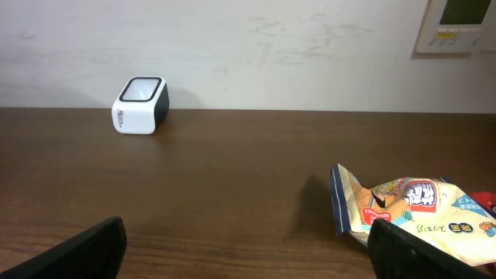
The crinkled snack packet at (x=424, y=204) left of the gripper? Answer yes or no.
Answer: No
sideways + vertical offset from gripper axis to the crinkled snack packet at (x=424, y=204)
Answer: You'd move 19.9 centimetres to the right and 11.2 centimetres down.
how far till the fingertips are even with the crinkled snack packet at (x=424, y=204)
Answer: 15.2 centimetres along the approach axis.
